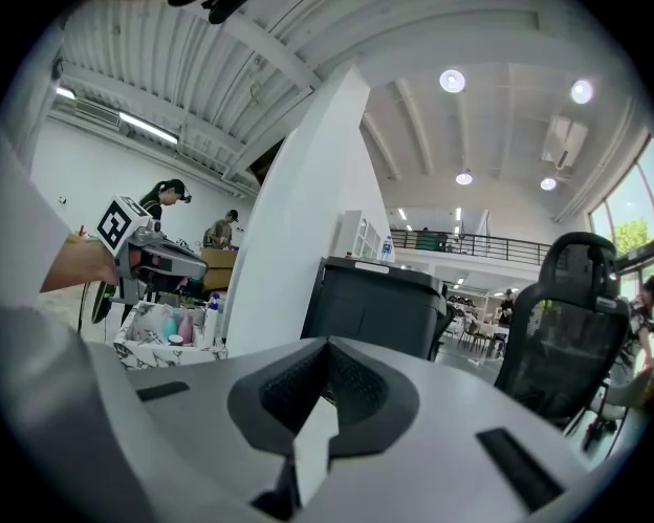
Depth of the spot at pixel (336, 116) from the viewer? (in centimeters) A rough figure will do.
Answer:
Roughly 63 centimeters.
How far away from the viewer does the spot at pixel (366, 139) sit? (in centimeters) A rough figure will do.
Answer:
I'd estimate 431 centimeters.
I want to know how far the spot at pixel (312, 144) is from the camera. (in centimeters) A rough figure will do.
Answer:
56 centimeters or so.
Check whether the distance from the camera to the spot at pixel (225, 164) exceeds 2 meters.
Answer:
yes
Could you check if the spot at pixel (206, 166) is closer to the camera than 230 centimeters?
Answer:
no
